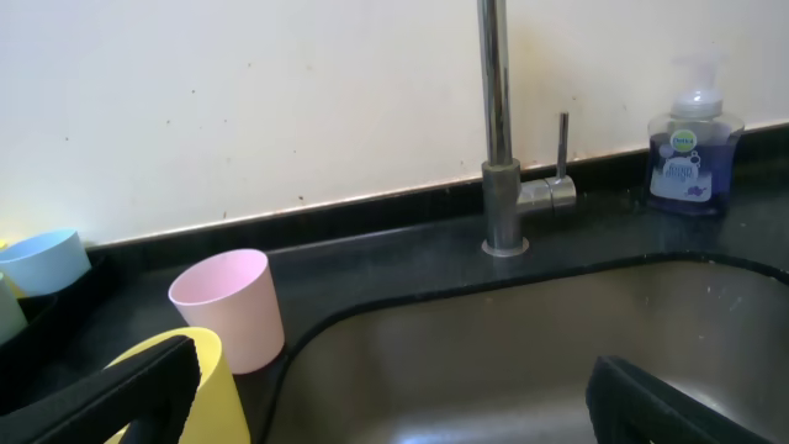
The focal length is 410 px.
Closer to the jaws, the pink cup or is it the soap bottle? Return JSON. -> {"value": "pink cup"}
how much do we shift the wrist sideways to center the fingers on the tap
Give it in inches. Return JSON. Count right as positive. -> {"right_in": 3.6}
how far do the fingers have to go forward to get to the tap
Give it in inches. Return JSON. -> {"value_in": 12.0}
